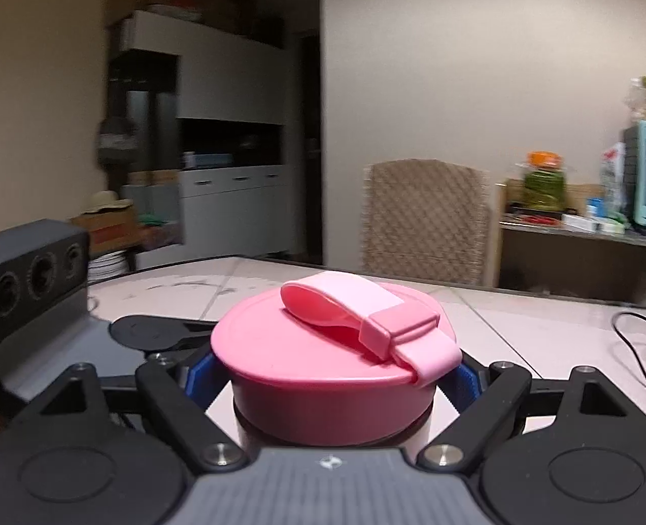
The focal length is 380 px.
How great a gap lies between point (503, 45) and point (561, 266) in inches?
30.30

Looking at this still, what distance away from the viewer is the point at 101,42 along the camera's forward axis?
1.818 meters

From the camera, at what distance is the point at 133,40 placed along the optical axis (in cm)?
173.1

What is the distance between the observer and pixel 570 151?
1.005m

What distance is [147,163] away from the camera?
2.344m

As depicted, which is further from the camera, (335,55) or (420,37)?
(335,55)

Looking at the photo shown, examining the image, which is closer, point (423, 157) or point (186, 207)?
point (423, 157)

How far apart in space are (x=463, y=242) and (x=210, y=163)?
208.4cm

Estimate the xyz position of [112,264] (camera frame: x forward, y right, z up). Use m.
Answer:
(1.937, -1.213, -0.018)

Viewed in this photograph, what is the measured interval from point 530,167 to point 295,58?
2.603 m

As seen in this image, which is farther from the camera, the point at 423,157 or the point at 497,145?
the point at 423,157

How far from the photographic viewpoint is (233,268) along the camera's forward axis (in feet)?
2.272

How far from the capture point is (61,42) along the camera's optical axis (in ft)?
5.171

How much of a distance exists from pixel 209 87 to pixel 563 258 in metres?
2.337

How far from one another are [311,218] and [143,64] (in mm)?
1903

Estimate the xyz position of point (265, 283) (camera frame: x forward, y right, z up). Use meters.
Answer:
(0.612, -0.093, -0.034)

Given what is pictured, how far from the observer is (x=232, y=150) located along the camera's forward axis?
9.470 ft

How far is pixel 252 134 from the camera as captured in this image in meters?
2.985

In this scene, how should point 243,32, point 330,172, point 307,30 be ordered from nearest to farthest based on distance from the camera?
point 330,172 → point 243,32 → point 307,30

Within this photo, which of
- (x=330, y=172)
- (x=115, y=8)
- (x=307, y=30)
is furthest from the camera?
(x=307, y=30)

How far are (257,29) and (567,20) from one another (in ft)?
8.089

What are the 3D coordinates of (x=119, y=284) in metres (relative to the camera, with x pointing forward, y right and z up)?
(0.602, -0.363, -0.039)

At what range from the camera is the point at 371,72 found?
4.260ft
